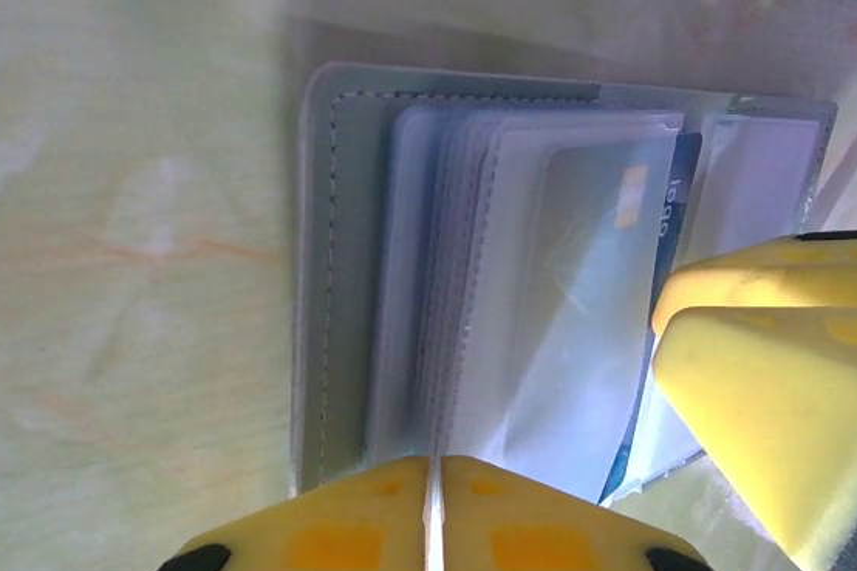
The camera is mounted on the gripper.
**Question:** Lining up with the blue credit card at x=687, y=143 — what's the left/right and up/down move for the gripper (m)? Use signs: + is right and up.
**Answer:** [0.050, 0.033]

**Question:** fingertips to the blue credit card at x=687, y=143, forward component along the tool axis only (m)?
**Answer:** 0.050

